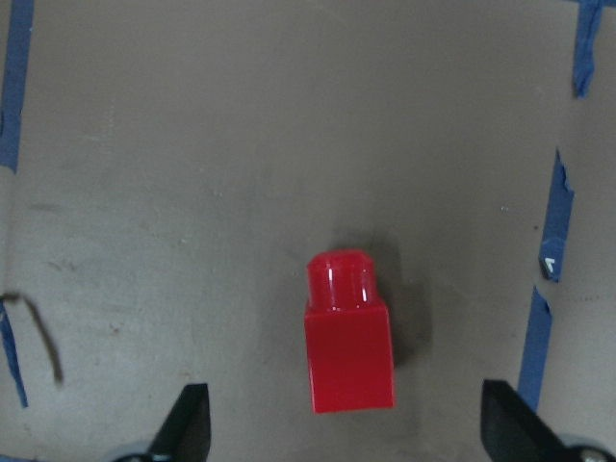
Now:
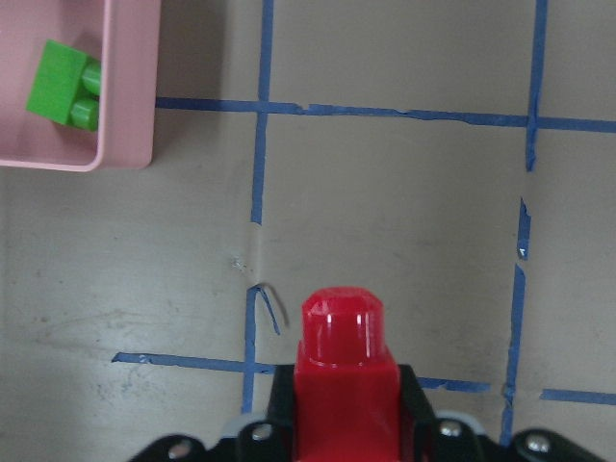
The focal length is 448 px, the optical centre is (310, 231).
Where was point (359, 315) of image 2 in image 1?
moved
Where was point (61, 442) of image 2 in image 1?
out of view
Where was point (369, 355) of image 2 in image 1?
moved
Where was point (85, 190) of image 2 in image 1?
out of view
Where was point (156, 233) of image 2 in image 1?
out of view
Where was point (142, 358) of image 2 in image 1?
out of view
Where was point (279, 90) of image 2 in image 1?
out of view
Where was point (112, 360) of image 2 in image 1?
out of view
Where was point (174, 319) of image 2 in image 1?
out of view
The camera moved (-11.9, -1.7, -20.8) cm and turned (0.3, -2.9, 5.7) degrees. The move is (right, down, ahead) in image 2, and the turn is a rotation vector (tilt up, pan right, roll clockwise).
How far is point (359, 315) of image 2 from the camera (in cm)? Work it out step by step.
Match in image 1: it moved, so can't triangulate
Estimated depth: about 14.0 cm
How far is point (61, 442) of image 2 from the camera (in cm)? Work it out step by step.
Match in image 1: out of view, so can't triangulate
Estimated depth: about 44.4 cm
